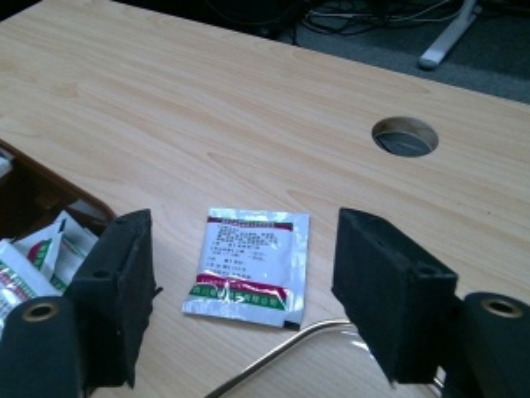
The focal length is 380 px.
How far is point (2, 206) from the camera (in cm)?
25.4
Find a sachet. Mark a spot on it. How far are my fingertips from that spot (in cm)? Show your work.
Where the fingertips would meet: pixel (241, 232), depth ≈ 11.2 cm
Sachet: pixel (248, 265), depth ≈ 23.9 cm
Ahead = object depth − fingertip depth = 23.9 − 11.2 = 12.7 cm
Right of the fingertips ≈ 1.4 cm
Down from the fingertips ≈ 2.8 cm
Distance = √(ahead² + right² + down²) = √(12.7² + 1.4² + 2.8²) = 13.1 cm
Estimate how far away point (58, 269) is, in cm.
21.6
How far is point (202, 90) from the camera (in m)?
0.375
